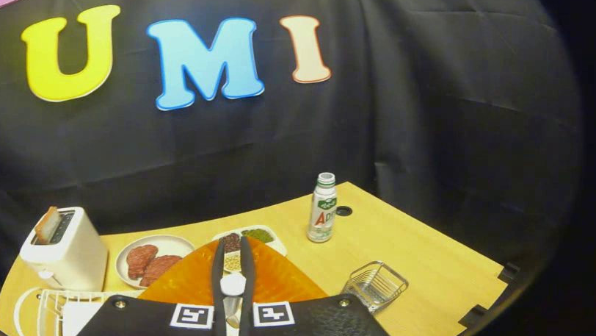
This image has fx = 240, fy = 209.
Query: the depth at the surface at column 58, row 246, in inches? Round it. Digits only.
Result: 9
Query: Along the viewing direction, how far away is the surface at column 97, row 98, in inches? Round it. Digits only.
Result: 18
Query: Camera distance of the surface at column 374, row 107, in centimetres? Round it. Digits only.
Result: 100
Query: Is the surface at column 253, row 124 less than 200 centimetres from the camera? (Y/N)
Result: Y
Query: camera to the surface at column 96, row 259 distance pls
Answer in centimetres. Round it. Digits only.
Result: 35
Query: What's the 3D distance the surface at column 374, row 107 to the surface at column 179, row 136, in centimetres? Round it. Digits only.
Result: 81
